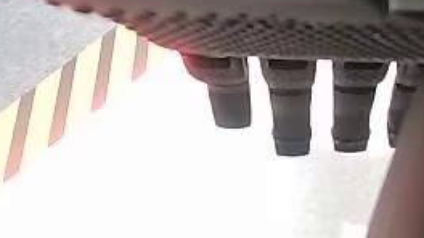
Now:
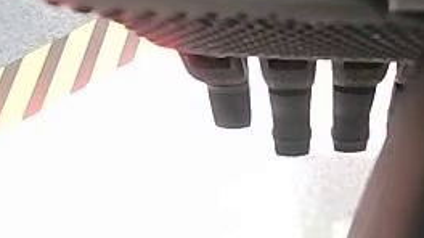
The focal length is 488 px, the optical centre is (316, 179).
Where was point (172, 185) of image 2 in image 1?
[167, 224]
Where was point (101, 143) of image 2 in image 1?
[89, 193]
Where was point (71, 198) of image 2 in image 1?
out of view
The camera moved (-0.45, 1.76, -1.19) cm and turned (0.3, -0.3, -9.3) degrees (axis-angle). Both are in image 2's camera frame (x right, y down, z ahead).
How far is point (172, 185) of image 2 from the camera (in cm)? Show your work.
In image 1: (167, 224)
Lens distortion: small
Corrected for the turn = (167, 224) rotated by (-0.3, 0.3, 9.3) degrees = (164, 202)
Disparity in y = 202 - 185 = 17 px
Pixels from centre = 202 - 179 = 23 px
Depth = (focal length · move down - pixels from centre · move ahead) / disparity = (488 · 1.76 - 23 · (-1.19)) / 17 = (858.88 - (-27.37)) / 17 = 886.25 / 17 = 52.1 cm
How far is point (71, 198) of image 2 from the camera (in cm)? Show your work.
In image 1: out of view, so can't triangulate
Estimated depth ≈ 52.5 cm
